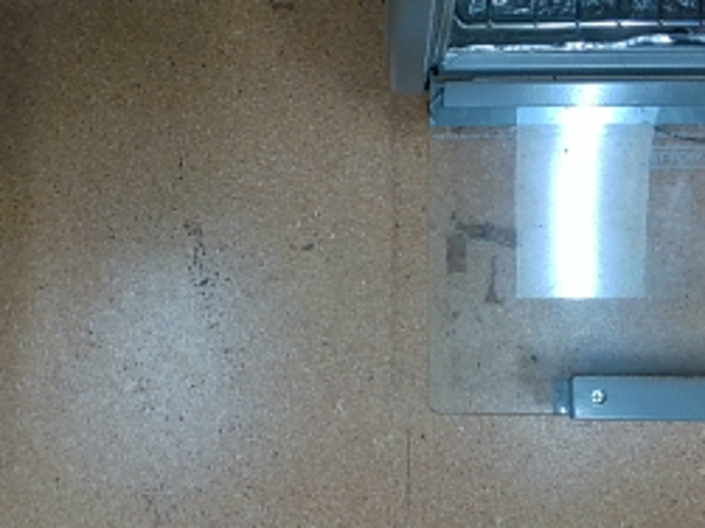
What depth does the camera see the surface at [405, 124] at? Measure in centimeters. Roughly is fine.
About 52 centimeters from the camera.

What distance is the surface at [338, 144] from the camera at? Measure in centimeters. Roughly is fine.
52 centimeters or so.

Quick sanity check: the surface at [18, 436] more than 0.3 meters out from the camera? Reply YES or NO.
YES

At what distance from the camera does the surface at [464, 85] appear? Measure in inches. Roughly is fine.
18 inches from the camera.

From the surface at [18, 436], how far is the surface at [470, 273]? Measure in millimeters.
About 292 millimeters, straight-line.

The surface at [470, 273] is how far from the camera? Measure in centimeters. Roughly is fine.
Roughly 52 centimeters from the viewpoint.

